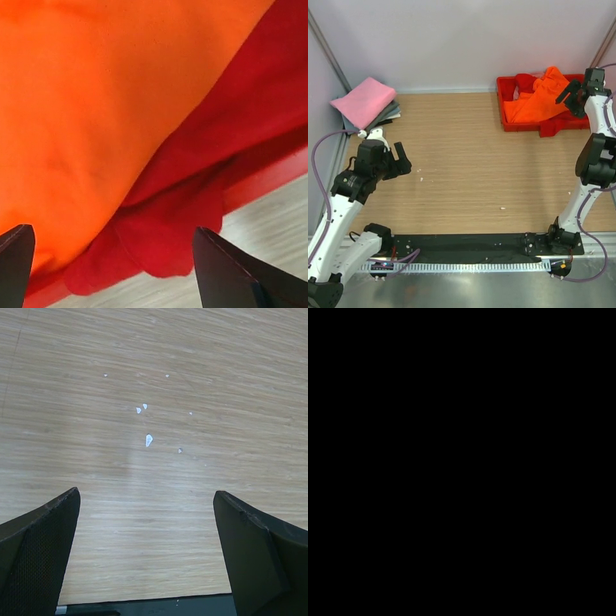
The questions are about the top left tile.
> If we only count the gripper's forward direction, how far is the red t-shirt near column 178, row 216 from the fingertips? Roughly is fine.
0.03 m
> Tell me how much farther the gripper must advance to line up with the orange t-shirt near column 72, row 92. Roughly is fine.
0.09 m
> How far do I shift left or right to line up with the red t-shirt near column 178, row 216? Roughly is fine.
0.04 m to the right
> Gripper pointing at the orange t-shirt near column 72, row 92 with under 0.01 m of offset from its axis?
no
